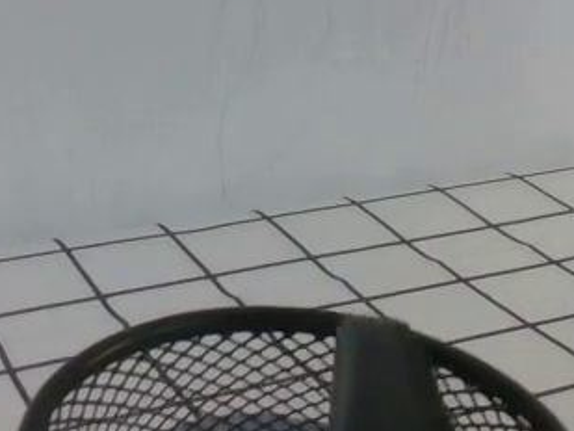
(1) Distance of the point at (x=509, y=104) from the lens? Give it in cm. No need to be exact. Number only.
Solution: 58
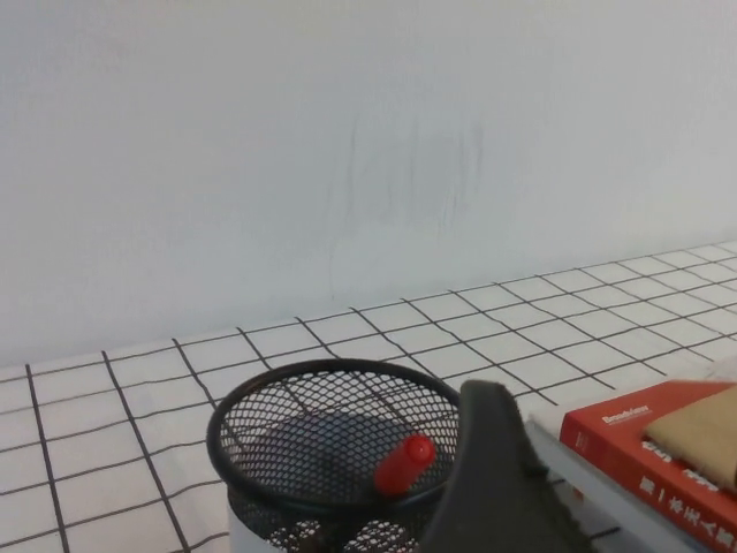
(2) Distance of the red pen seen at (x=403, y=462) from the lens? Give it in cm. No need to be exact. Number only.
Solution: 20
